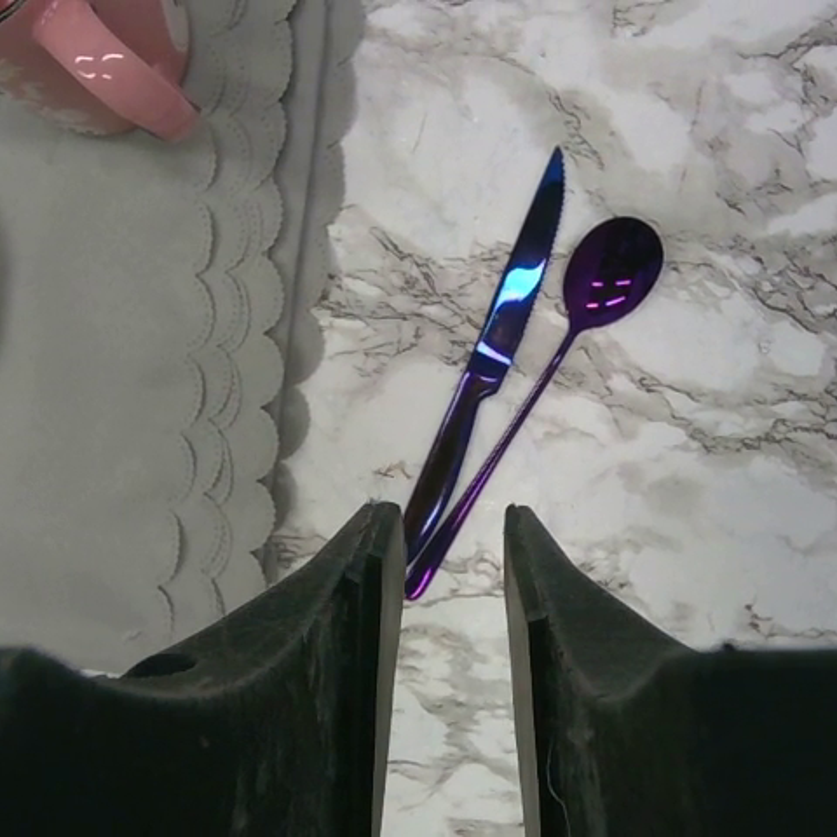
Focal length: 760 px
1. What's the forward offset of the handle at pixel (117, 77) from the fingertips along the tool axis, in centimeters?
Estimated 15.8 cm.
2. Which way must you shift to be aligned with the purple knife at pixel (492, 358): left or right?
Right, that's it.
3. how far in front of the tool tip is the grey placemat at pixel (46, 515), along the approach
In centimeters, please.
That'd be 11.4 cm.
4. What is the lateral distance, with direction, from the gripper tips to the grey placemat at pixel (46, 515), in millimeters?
It's 199 mm to the left.
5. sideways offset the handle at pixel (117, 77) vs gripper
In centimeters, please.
Roughly 11.0 cm to the left.
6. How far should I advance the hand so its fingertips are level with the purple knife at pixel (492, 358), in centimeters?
Something like 17.5 cm.
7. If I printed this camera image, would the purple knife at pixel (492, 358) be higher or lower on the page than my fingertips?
The purple knife at pixel (492, 358) is higher in the camera image.
